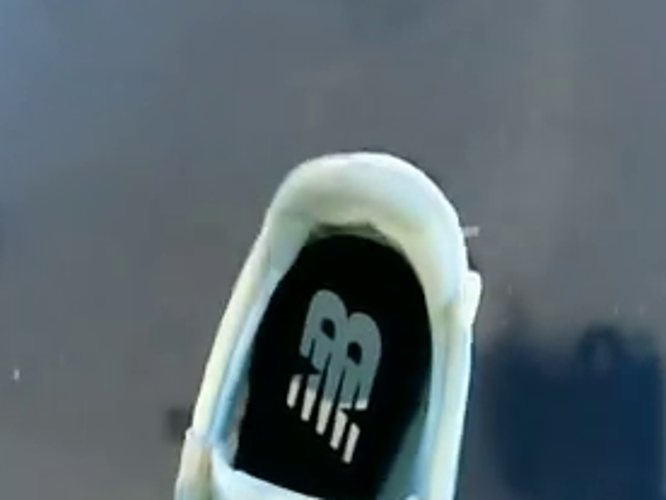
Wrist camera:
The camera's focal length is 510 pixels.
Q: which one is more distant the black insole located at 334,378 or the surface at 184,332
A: The surface at 184,332
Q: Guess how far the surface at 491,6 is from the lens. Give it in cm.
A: 24.4 cm
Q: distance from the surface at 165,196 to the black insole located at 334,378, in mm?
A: 124 mm
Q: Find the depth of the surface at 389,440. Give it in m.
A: 0.173 m
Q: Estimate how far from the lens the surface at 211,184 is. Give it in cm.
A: 23.7 cm
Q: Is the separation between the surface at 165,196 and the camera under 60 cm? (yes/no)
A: Yes
